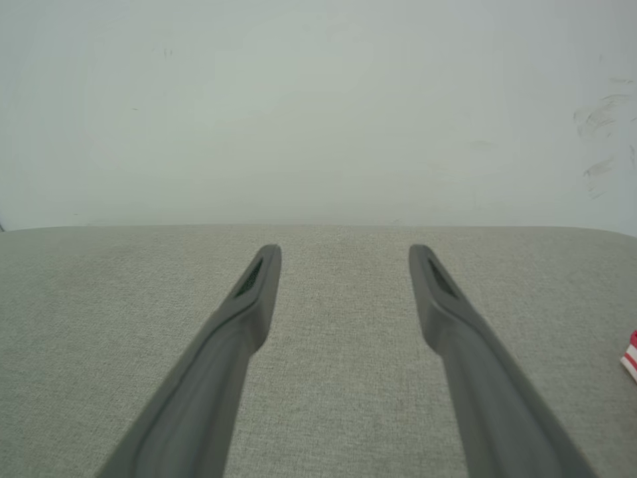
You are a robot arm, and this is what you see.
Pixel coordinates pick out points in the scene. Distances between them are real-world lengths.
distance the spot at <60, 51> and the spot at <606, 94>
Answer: About 97.0 cm, straight-line.
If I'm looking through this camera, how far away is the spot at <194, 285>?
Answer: Roughly 35.3 cm from the viewpoint.
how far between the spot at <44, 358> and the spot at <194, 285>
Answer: Just about 13.4 cm.
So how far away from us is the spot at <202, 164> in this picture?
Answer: About 67.6 cm from the camera.
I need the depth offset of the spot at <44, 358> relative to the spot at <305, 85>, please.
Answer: -27.8 cm, approximately.
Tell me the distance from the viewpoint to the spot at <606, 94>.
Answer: Approximately 47.3 cm.
